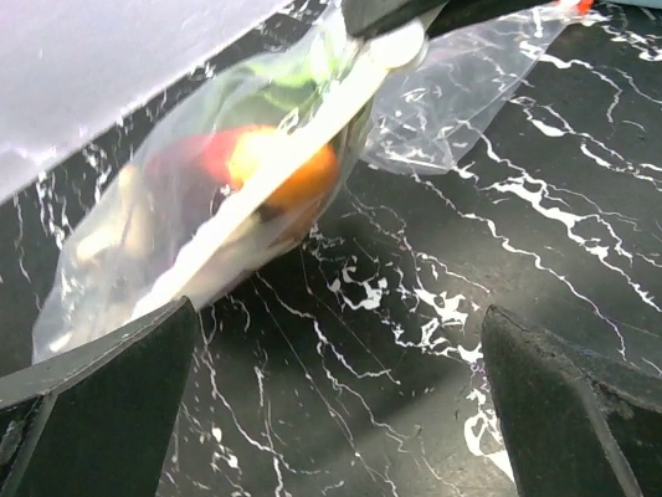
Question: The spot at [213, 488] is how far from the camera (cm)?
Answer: 29.4cm.

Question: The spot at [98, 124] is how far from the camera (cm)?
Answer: 55.9cm.

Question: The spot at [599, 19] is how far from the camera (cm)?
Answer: 39.7cm.

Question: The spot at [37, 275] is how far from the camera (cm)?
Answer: 45.7cm.

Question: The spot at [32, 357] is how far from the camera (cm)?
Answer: 39.9cm.

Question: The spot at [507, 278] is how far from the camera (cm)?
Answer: 30.4cm.

